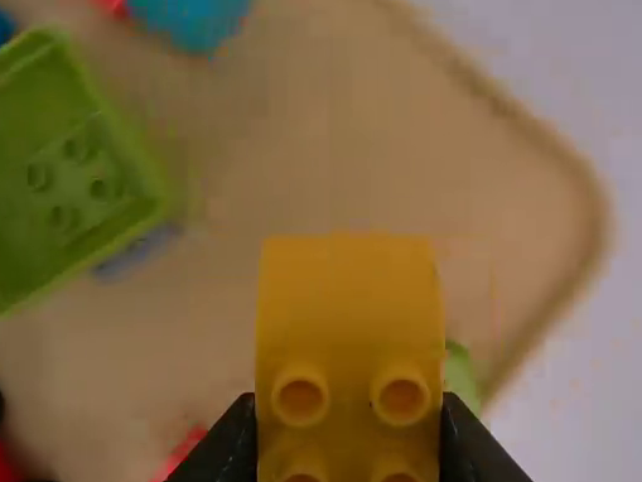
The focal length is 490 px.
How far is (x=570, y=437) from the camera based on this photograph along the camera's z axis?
0.623ft

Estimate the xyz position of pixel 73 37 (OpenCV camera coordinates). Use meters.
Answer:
(-0.096, -0.079, 0.194)

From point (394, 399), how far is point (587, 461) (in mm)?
157

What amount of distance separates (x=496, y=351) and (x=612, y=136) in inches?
3.84

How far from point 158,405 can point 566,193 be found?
0.585 ft

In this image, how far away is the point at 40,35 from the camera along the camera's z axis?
0.15m

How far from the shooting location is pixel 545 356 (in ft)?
0.62

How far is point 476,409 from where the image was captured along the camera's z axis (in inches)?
7.19

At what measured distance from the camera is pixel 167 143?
7.59 inches

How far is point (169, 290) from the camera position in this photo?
0.19 metres

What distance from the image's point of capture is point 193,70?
19.3cm

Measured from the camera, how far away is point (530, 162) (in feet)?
0.62

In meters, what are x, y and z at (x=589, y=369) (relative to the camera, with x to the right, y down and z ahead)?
(0.107, 0.051, 0.190)

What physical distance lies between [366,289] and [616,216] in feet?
0.51

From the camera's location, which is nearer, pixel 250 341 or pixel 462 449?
pixel 462 449

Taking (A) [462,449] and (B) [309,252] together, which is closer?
(A) [462,449]

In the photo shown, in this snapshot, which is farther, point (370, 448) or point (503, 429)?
point (503, 429)

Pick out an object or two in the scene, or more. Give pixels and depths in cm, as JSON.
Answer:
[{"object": "yellow block", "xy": [350, 377], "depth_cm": 8.1}]
